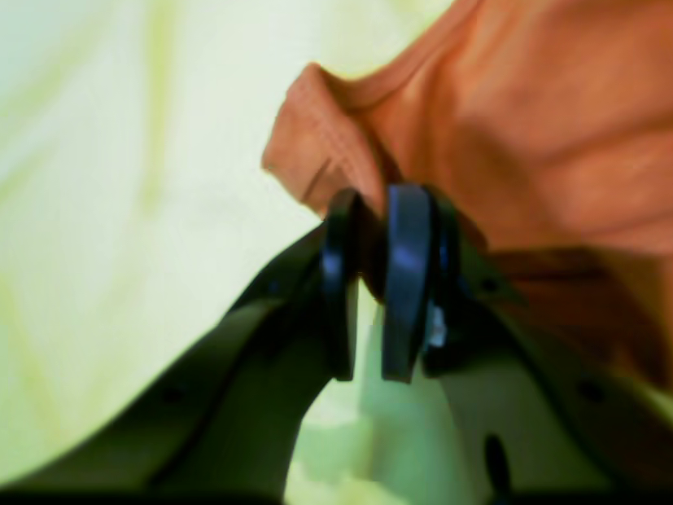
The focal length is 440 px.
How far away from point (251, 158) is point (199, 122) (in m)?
0.033

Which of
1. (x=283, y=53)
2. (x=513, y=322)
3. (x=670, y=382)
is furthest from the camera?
(x=283, y=53)

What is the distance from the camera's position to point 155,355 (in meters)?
0.200

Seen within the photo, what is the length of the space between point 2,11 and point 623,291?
33.2 centimetres

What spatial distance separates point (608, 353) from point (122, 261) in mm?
197

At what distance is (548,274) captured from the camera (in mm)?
119

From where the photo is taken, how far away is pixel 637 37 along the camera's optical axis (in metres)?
0.113

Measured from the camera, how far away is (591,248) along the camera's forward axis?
0.375 ft

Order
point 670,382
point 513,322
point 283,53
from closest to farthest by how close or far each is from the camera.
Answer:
point 513,322, point 670,382, point 283,53

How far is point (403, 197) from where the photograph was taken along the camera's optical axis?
10.1 centimetres

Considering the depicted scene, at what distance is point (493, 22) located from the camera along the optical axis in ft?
0.426

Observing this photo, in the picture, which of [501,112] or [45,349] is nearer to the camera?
[501,112]

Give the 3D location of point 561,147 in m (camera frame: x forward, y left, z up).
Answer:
(0.120, -0.064, 0.030)

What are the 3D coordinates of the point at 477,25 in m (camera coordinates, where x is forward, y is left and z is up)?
(0.133, -0.043, 0.070)

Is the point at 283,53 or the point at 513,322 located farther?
the point at 283,53

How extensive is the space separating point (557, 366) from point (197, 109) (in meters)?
0.180

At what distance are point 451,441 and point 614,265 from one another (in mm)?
75

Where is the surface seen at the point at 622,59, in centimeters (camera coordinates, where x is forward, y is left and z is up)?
(11.5, -7.9, 5.3)

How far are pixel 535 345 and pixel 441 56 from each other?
0.101 m

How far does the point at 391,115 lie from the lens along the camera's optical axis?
0.458 ft

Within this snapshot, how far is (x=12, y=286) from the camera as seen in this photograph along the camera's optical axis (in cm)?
23.9

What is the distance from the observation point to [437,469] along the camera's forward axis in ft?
0.465

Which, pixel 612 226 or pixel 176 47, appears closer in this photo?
pixel 612 226
